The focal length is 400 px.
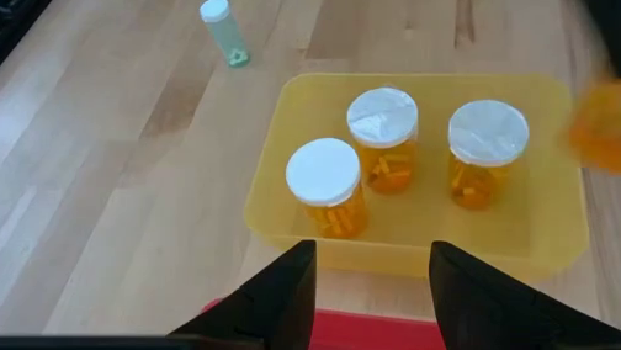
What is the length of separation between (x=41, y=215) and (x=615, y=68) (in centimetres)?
42.5

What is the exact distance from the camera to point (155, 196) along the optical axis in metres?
0.350

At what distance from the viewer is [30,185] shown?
0.390 meters

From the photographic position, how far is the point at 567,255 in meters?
0.189

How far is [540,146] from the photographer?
0.269 metres

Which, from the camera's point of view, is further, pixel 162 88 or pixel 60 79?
pixel 60 79

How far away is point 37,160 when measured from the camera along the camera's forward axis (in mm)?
406

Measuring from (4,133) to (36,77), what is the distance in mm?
82

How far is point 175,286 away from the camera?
0.299 metres

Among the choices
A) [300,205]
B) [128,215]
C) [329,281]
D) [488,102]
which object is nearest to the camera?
[488,102]

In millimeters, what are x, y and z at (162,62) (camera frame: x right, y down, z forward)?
(-160, -122, 449)

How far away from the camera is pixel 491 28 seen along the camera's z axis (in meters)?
0.374

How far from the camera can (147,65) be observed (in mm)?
452

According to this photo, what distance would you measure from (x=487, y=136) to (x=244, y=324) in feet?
0.681

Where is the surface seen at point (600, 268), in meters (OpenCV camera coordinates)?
(0.185, 0.059, 0.238)

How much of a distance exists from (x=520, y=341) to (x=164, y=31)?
19.87 inches

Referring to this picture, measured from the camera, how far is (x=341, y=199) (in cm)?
23.3

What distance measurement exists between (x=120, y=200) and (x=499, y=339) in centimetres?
35.2

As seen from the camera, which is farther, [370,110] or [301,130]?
[301,130]

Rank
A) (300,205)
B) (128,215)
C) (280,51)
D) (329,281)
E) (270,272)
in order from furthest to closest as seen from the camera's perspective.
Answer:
(280,51), (128,215), (300,205), (329,281), (270,272)

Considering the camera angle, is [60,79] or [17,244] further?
[60,79]

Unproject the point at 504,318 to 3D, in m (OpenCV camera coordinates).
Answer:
(0.032, 0.024, 0.062)

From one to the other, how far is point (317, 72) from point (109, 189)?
0.717 ft
